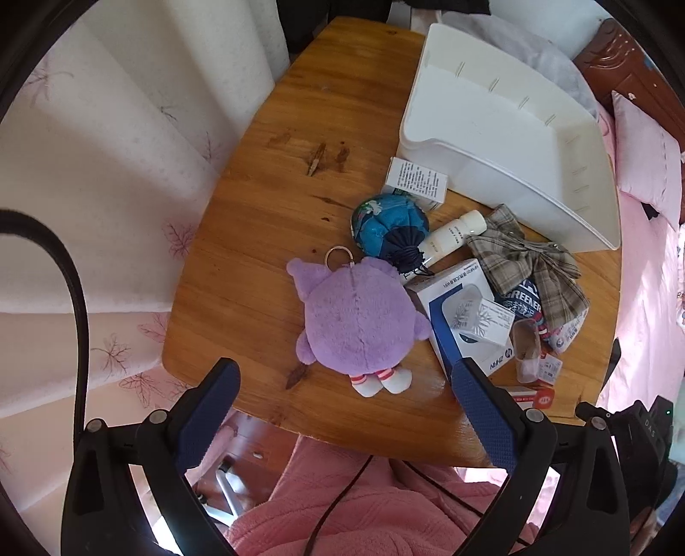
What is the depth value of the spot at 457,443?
10.6 inches.
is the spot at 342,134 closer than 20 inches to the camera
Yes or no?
Yes.
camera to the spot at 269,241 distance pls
9.7 inches.
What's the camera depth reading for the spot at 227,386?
3.6 inches.
